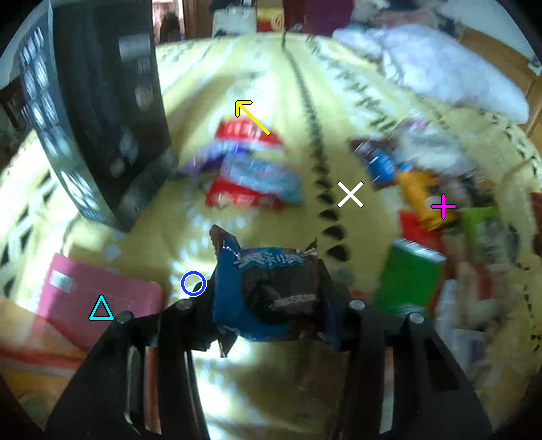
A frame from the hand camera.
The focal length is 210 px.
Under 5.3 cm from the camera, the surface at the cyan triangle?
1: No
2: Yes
1
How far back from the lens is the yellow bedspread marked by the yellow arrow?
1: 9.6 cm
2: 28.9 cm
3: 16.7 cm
2
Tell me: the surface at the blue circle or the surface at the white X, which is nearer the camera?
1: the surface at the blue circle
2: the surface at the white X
1
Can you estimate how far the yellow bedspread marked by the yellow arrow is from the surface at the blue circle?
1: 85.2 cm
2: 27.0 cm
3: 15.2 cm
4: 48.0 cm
2
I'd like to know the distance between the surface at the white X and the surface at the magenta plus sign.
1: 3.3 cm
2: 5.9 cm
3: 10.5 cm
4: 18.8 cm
3
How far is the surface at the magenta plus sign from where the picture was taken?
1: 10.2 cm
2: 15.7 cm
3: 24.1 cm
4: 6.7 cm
2
